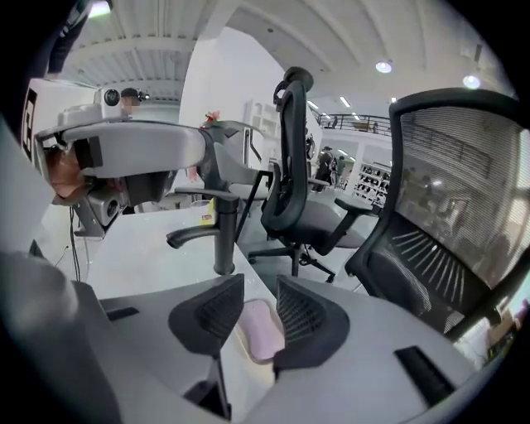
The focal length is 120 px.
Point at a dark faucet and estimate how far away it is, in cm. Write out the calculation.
Position in the image: (227, 202)
Edges: (179, 229), (235, 233)
Apparent size = √((235 − 179)² + (233 − 229)²) = 56 px
Physical size ≈ 9.3 cm
Distance = focal length × physical size ÷ apparent size = 120 × 9.3 ÷ 56 = 19.9 cm
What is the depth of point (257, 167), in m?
1.50
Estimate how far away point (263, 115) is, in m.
2.17
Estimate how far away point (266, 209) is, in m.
0.66
